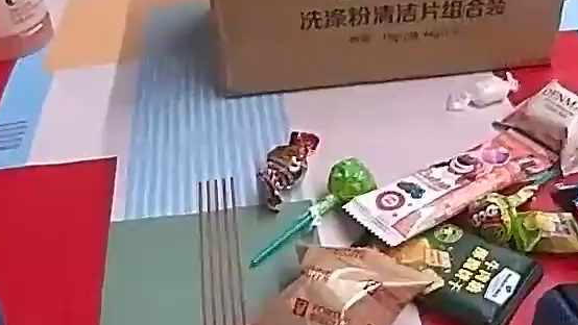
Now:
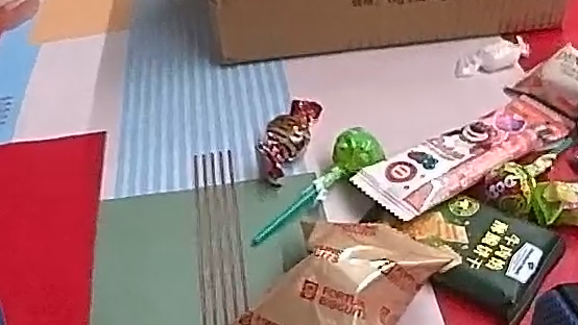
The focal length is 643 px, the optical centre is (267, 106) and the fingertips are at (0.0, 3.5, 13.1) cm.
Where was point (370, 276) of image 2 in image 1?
[357, 295]
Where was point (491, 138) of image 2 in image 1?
[477, 169]
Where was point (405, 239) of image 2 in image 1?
[391, 262]
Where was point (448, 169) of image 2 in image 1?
[434, 198]
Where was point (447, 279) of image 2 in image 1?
[429, 300]
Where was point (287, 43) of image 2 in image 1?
[288, 77]
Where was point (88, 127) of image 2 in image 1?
[99, 153]
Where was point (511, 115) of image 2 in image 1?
[497, 148]
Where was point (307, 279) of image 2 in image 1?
[298, 297]
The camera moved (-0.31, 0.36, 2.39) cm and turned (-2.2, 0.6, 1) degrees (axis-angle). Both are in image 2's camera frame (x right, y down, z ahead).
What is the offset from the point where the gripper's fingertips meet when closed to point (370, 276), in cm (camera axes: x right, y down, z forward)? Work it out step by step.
Match in image 1: (357, 295)
Lens distortion: small
Corrected for the turn = (357, 295) rotated by (2.2, -0.6, -1) degrees = (352, 267)
Parallax in x = 352 - 370 = -18 px
Pixels from centre = 352 - 267 = 85 px
Depth = (focal length × move right - pixels from centre × move ahead) / parallax = (643 × (-0.31) - 85 × 2.39) / (-18) = (-199.33 - 203.15) / (-18) = -402.48 / (-18) = 22.4 cm
Right of the camera ≈ 3.7 cm
Down from the camera ≈ 6.1 cm
From the fingertips = (right, down, depth) - fingertips = (3.7, 6.1, 22.4) - (0.0, 3.5, 13.1) = (3.7, 2.6, 9.3) cm
Between the fingers? no
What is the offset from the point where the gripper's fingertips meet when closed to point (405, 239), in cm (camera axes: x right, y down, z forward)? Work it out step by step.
Match in image 1: (391, 262)
Lens distortion: too large to triangulate
Estimated depth ≈ 25.0 cm
Right of the camera ≈ 5.5 cm
Down from the camera ≈ 5.3 cm
From the fingertips = (right, down, depth) - fingertips = (5.5, 5.3, 25.0) - (0.0, 3.5, 13.1) = (5.5, 1.8, 11.9) cm
Between the fingers? no
